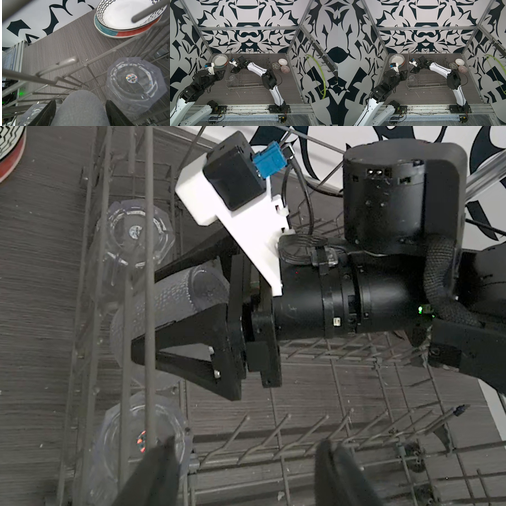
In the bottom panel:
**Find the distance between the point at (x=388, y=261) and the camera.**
0.245 m

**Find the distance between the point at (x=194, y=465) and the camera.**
0.402 m

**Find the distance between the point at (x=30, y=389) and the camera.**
0.354 m

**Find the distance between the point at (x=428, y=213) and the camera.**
0.207 m

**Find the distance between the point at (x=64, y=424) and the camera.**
0.359 m

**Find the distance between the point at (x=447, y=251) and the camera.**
0.214 m

